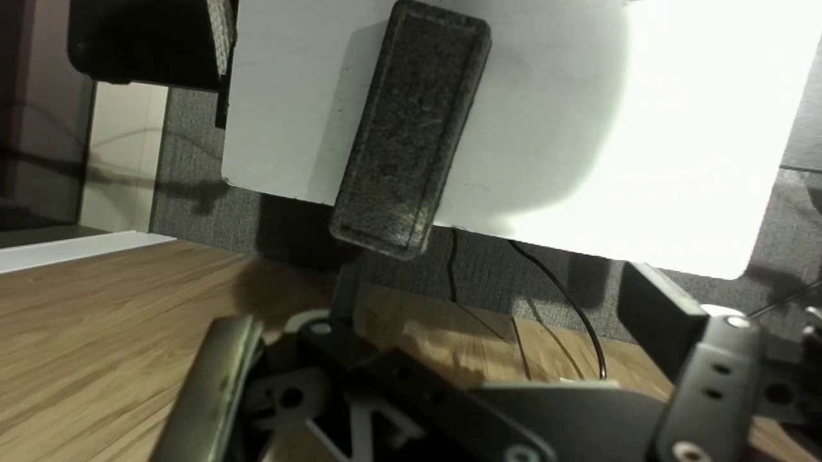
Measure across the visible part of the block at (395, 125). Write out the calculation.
Real size ~ 5.4 cm
Opposite edges: (361, 116), (458, 144)
Size in the image = sqrt((458 - 361)**2 + (144 - 116)**2) = 101 px
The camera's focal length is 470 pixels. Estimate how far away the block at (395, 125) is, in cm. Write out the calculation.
Depth = focal length * real size / size in the image = 470 * 5.4 / 101 = 25.1 cm
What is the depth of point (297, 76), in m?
0.28
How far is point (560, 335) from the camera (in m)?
1.11
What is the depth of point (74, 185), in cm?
130.9
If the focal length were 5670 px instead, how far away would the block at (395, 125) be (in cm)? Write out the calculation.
Depth = focal length * real size / size in the image = 5670 * 5.4 / 101 = 303.1 cm
